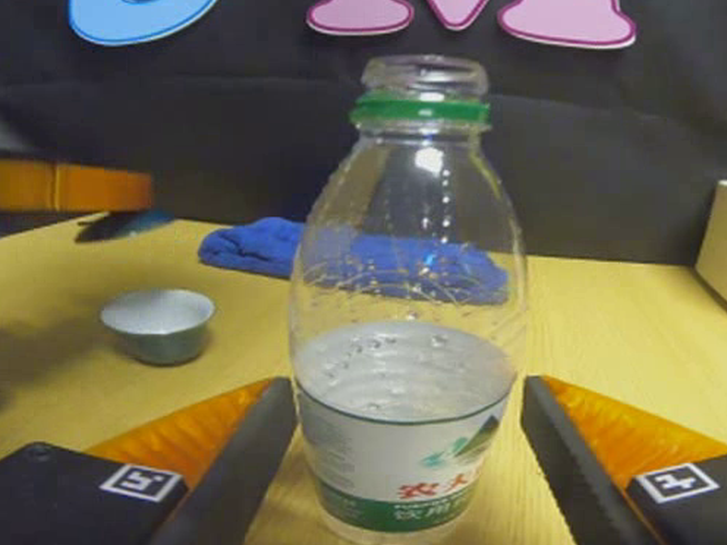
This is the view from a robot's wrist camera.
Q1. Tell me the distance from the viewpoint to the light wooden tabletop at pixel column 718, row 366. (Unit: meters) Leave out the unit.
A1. 0.338

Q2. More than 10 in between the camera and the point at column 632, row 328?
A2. yes

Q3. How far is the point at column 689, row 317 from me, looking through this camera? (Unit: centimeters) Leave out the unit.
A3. 44.4

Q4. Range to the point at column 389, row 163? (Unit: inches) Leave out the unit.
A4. 4.4

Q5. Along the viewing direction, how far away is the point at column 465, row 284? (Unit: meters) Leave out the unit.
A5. 0.115

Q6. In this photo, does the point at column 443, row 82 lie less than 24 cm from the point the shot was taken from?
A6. yes

